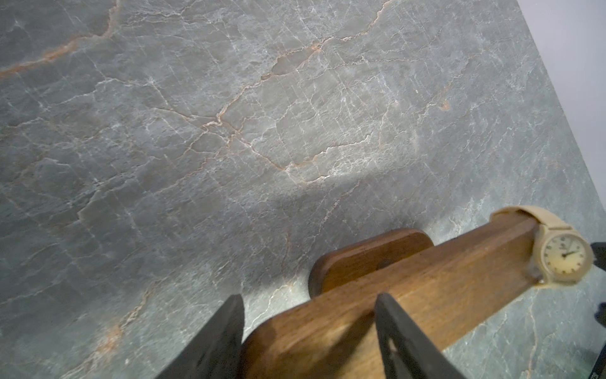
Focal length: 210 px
1. From the camera's point of view, is the spot at pixel [332, 321] or the spot at pixel [170, 323] farther away?
The spot at pixel [170, 323].
2. From the camera's point of view, is the spot at pixel [191, 31] or the spot at pixel [385, 324] farther away?
The spot at pixel [191, 31].
3. From the camera's point of view, is the spot at pixel [426, 31] or the spot at pixel [271, 61] farther away?
The spot at pixel [426, 31].
4. Determine the distance from the spot at pixel [369, 207] to the spot at pixel [271, 61].
Around 16.0 centimetres.
5. How far is the spot at pixel [369, 207] from where the picture was taken?
Around 21.0 centimetres.
6. Kindly provide the distance between the spot at pixel [332, 321] and the spot at pixel [191, 31].
Around 22.3 centimetres.
